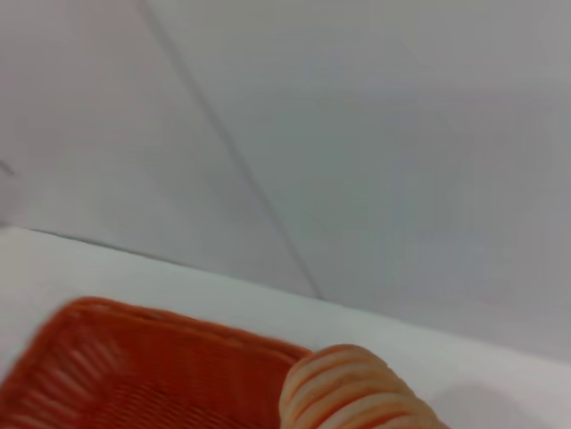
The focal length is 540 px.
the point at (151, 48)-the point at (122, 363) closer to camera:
the point at (151, 48)
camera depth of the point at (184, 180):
17 in
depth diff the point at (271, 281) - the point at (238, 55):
10 in
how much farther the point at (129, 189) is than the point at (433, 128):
10 in
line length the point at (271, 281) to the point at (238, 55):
11 in
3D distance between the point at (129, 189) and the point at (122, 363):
6 in
